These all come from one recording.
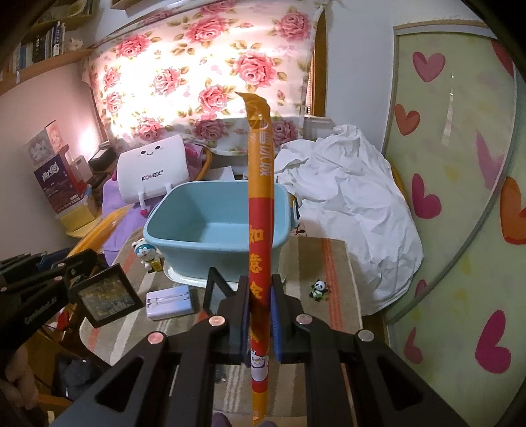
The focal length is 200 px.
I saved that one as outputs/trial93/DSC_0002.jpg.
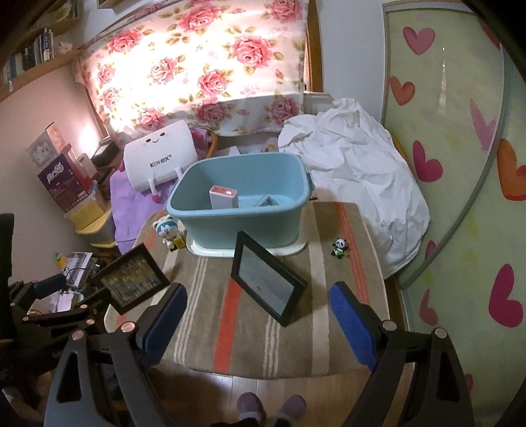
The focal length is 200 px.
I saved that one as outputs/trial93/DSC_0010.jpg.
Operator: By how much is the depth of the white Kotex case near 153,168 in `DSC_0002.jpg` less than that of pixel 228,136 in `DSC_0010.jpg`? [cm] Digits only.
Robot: 29.8
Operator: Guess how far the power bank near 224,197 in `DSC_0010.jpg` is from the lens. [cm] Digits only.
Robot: 49.4
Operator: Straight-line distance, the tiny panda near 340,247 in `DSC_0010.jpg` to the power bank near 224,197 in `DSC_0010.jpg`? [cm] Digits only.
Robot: 31.7
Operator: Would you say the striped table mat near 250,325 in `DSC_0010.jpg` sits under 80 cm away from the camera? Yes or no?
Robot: Yes
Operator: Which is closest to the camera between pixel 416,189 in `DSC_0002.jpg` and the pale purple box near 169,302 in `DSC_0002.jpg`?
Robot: pale purple box near 169,302 in `DSC_0002.jpg`
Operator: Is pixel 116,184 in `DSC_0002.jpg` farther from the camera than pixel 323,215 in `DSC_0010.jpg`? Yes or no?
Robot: Yes
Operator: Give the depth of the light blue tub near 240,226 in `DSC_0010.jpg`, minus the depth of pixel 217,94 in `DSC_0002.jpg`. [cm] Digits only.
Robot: -43.1
